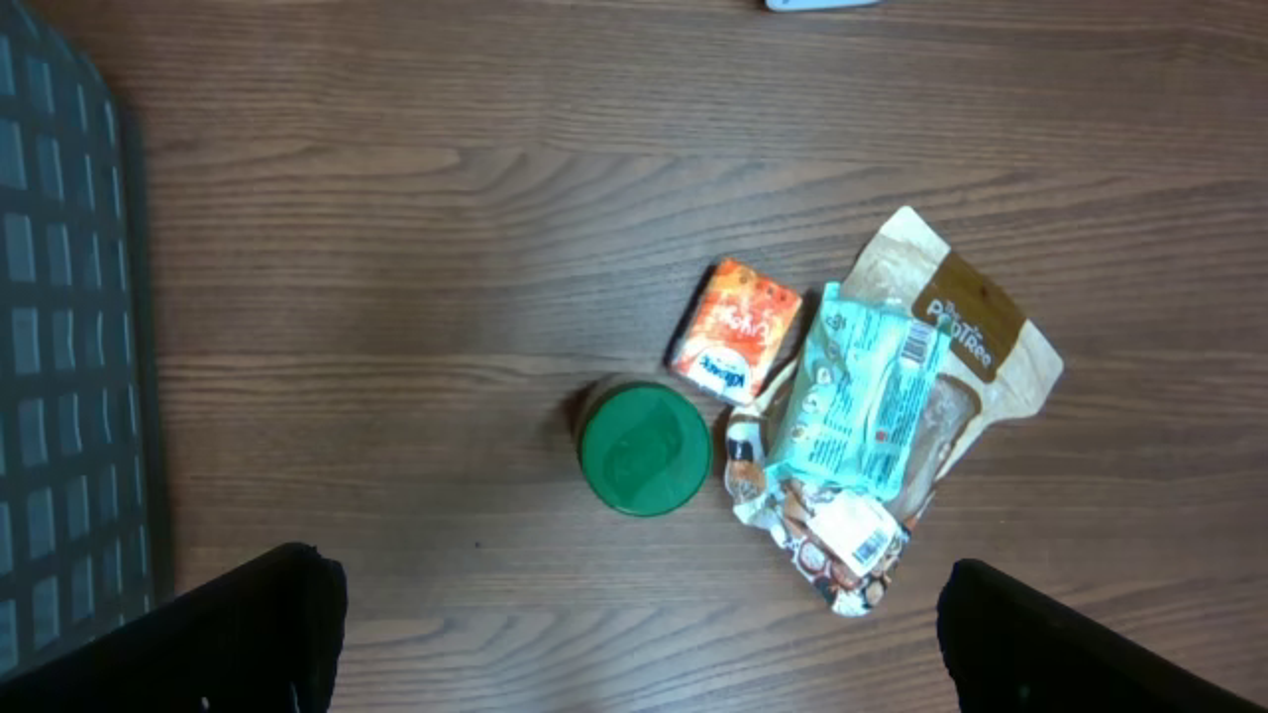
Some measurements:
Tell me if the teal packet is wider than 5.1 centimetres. Yes
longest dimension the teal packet 10.8 centimetres
